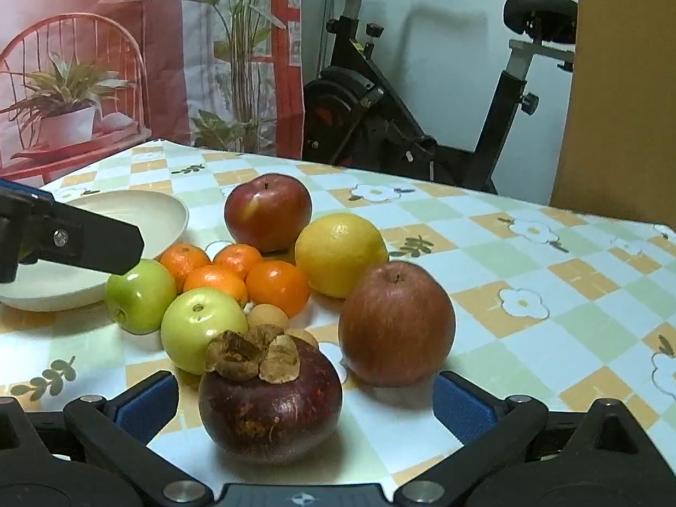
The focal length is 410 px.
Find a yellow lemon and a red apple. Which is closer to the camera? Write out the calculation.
Yellow lemon: at (337, 246), depth ≈ 25.1 cm
Red apple: at (397, 322), depth ≈ 18.3 cm
Comparison: 18.3 < 25.1
Closer to the camera: red apple
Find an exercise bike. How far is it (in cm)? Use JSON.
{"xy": [358, 121], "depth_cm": 117.3}
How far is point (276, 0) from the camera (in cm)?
100.8
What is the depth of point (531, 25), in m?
0.66
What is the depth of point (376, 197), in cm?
44.1
